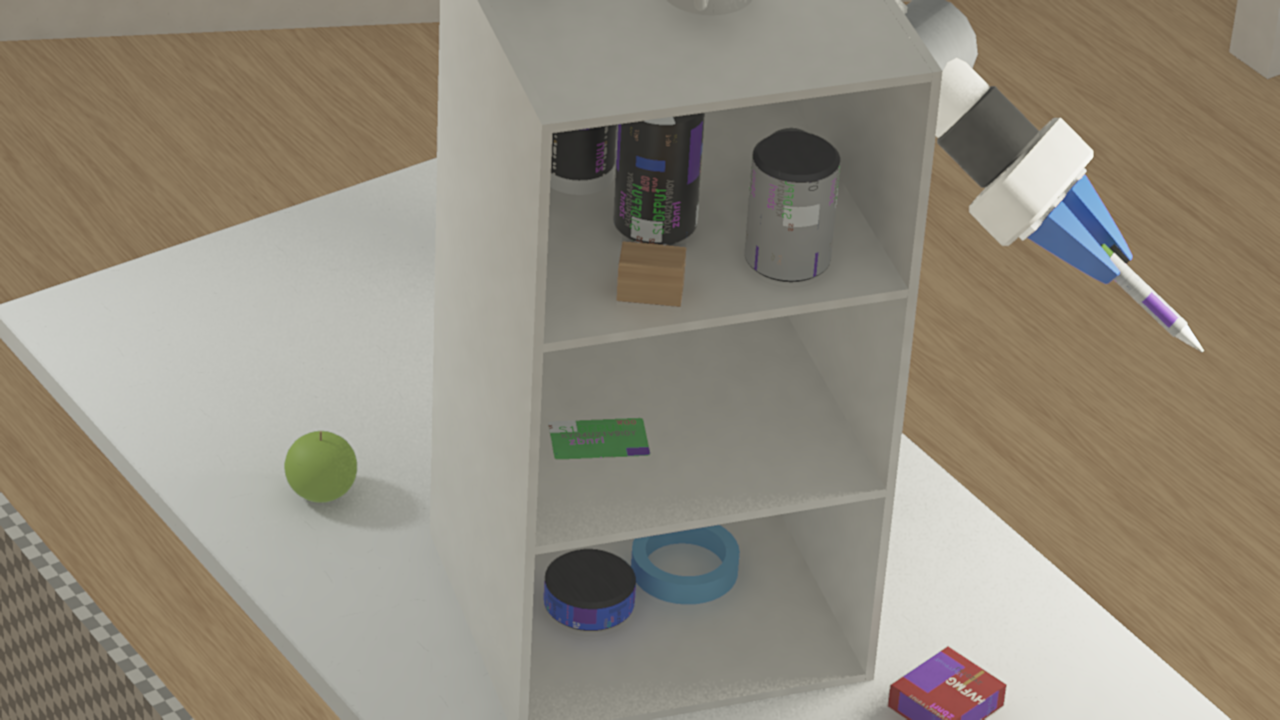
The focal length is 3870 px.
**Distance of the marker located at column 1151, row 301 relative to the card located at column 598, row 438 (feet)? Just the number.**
1.8

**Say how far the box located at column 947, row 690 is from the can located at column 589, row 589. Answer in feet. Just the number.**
1.1

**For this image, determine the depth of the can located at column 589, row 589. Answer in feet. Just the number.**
11.7

